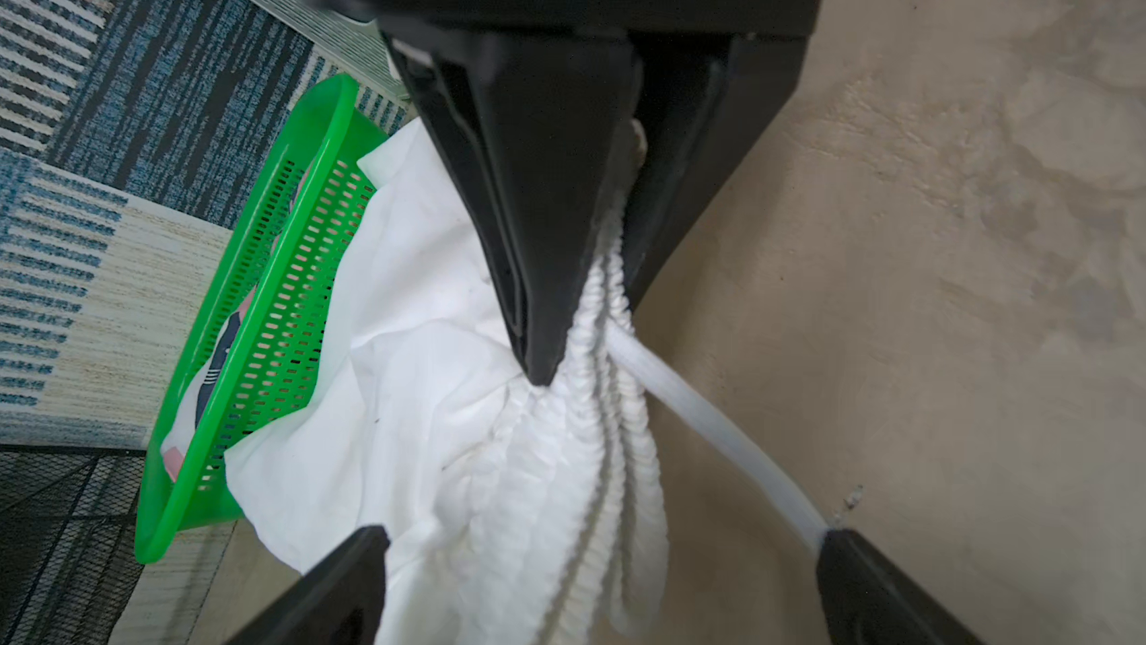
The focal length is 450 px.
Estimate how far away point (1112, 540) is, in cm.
10.1
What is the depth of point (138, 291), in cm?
45.8
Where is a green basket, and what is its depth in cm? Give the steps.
Location: (264, 383)
Edge pixels: (181, 529), (356, 110)
Apparent span = √((356 − 181)² + (529 − 110)²) = 454 px
Real span ≈ 30.1 cm
Distance from the camera = focal length × real span ÷ apparent span = 450 × 30.1 ÷ 454 = 29.8 cm
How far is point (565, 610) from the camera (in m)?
0.100
